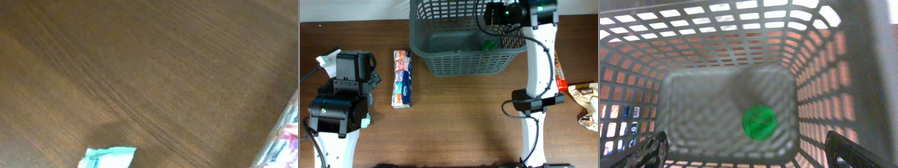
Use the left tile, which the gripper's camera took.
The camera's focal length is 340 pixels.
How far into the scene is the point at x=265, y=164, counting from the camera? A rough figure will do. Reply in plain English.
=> Around 0.38m.
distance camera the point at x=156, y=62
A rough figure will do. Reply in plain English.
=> Its depth is about 0.50m.
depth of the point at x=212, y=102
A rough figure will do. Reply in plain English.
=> About 0.47m.
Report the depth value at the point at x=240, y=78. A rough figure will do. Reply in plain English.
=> 0.48m or so.
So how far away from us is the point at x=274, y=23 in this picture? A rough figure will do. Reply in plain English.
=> Depth: 0.51m.
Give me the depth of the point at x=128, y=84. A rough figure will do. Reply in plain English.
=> It's roughly 0.49m from the lens.
